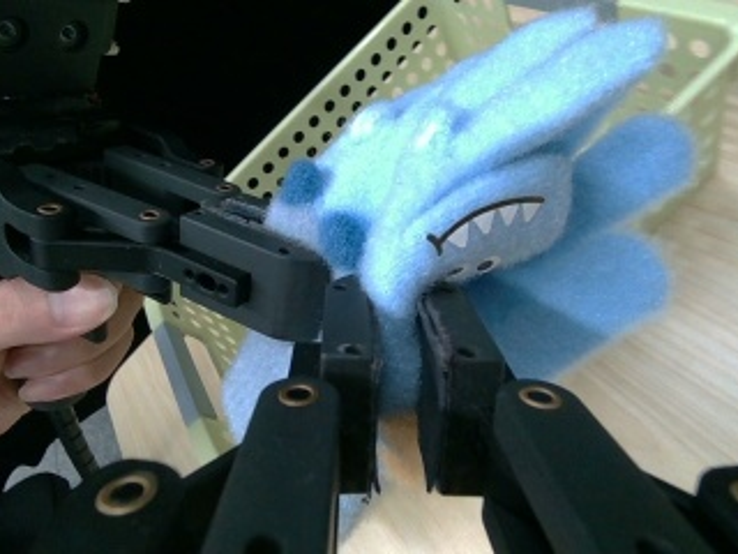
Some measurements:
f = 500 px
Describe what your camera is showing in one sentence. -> Black gripper jaws are holding a fuzzy blue item with a toothy cartoon face, next to a green perforated plastic basket on a light wooden surface, with a person's hand at the left.
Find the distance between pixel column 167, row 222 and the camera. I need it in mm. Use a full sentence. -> The camera sees pixel column 167, row 222 at a depth of 123 millimetres.
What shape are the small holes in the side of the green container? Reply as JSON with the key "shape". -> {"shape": "round"}
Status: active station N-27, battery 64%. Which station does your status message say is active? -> Station N-27
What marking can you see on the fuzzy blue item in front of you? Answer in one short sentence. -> It has a cartoon face with a curved dark mouth line and pointed white teeth.
